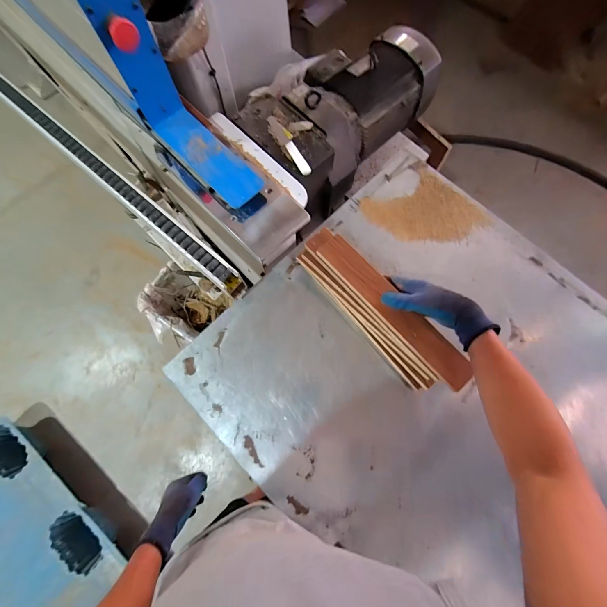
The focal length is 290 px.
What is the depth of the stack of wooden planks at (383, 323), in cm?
57.3
